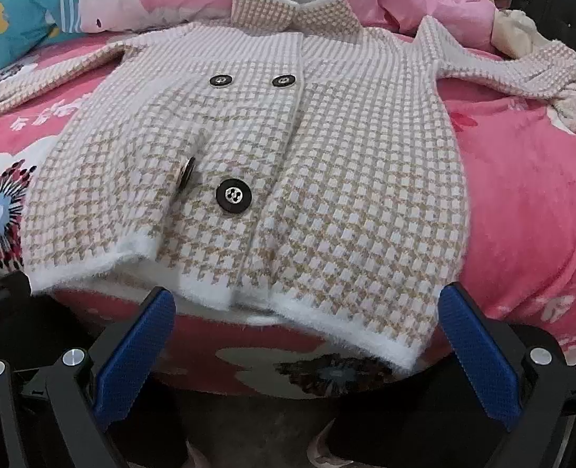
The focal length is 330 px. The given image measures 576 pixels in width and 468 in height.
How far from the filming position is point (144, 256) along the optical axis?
0.20 meters

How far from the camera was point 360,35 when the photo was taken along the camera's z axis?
498 mm

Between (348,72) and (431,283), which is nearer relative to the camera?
(431,283)

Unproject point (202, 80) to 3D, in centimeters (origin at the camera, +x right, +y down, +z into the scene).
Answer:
(-10.7, -18.5, 35.5)

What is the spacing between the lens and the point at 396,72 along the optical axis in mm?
390

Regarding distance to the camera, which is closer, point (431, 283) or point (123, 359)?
point (123, 359)

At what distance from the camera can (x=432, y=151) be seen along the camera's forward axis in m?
0.28

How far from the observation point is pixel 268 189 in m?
0.25

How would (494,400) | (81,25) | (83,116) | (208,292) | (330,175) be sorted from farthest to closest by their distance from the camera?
(81,25)
(83,116)
(330,175)
(208,292)
(494,400)

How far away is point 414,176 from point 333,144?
7.9 cm

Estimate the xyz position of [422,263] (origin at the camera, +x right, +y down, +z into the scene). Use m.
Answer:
(0.100, 0.023, 0.227)

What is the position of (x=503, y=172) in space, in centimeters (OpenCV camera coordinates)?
(22.3, -5.9, 27.8)

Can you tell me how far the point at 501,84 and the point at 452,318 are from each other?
475 millimetres

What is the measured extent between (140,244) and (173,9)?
59.7cm

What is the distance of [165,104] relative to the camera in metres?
0.28

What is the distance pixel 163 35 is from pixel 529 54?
73.8cm

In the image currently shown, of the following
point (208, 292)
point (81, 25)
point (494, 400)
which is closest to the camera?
point (494, 400)

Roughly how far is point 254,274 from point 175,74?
304mm

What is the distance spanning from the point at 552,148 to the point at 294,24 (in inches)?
18.81

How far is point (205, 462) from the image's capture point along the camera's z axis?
507 millimetres

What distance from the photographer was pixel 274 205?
0.24m

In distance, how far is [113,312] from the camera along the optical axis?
26.8cm

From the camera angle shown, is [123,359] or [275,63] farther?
[275,63]
